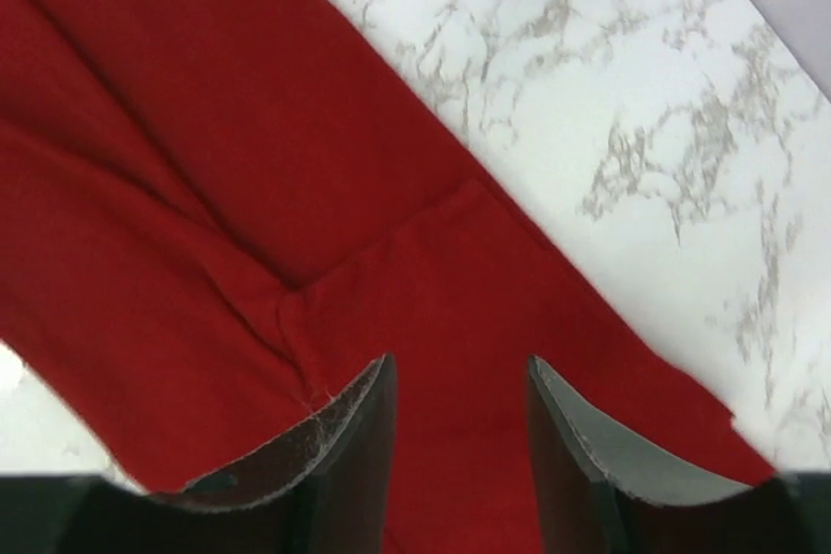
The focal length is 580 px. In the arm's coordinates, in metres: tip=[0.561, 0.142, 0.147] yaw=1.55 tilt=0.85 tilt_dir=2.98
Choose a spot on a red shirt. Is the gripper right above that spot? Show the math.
Red shirt: at (222, 233)
Where the gripper would land: (419, 331)
Error right in the picture ≈ -0.088 m
Error up in the picture ≈ 0.044 m
Picture right, in the arm's axes = (cos(yaw), sin(yaw)) = (cos(1.55), sin(1.55)) = (0.021, 1.000)
Picture up, in the arm's axes = (-sin(yaw), cos(yaw)) = (-1.000, 0.021)
Move = error right × picture right + error up × picture up = -0.088 × (0.021, 1.000) + 0.044 × (-1.000, 0.021) = (-0.046, -0.087) m
Goal = tip + move = (0.561, 0.142) + (-0.046, -0.087) = (0.515, 0.055) m
Length of the move = √((-0.046)² + (-0.087)²) = 0.098 m
Lined up (within 0.02 m)? 0.098 ≥ 0.02, so no
